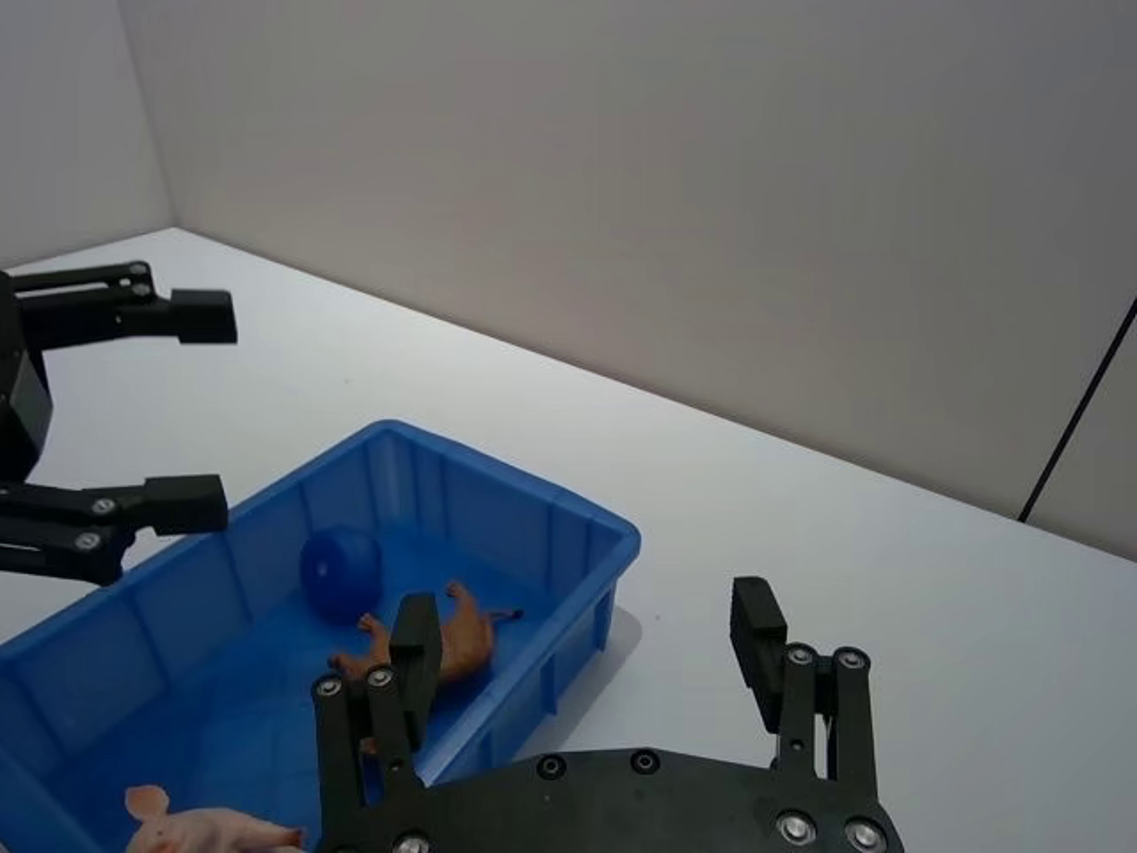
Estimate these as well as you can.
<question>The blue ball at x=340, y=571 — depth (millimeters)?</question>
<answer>361 mm.</answer>
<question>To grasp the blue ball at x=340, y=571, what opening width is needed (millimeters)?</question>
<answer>42 mm.</answer>
